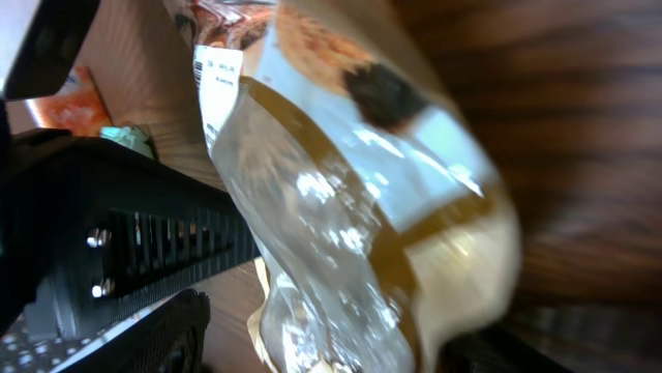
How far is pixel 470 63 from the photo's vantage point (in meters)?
0.07

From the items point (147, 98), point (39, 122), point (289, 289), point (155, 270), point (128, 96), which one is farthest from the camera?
point (39, 122)

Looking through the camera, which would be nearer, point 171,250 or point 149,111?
point 171,250

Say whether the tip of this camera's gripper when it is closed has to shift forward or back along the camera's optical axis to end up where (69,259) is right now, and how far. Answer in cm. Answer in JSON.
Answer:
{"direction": "forward", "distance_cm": 1.8}

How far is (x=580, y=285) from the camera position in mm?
67

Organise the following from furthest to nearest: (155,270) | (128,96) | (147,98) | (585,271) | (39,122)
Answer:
(39,122)
(128,96)
(147,98)
(155,270)
(585,271)

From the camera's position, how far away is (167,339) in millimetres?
70

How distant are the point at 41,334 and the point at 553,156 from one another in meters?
0.16

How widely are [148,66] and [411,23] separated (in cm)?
17.9

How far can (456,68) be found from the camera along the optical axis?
0.07 metres

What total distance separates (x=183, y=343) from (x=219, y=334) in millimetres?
282

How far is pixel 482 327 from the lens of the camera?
7.2 centimetres

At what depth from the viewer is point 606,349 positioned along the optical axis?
0.07 meters

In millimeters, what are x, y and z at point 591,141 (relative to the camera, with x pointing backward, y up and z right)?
(-57, 8, 45)

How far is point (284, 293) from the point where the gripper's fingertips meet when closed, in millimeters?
17

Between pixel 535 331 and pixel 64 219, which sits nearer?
pixel 535 331

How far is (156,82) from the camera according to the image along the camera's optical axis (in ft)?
0.65

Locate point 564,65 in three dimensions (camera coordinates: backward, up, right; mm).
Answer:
(-56, 20, 40)

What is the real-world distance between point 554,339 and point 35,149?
16.1 centimetres

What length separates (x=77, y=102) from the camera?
31.3 centimetres

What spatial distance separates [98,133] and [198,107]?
222 millimetres

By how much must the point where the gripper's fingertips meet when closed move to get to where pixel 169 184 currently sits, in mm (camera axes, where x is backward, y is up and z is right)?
(-31, 35, -60)

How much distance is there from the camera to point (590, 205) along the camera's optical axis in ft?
0.20

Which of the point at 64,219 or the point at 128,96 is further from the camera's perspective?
the point at 128,96

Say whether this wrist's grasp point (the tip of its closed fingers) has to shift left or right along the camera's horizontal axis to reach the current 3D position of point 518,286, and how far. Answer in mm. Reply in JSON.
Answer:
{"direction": "right", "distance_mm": 44}

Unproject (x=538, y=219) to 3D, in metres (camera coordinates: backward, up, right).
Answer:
(-0.068, -0.007, 0.043)
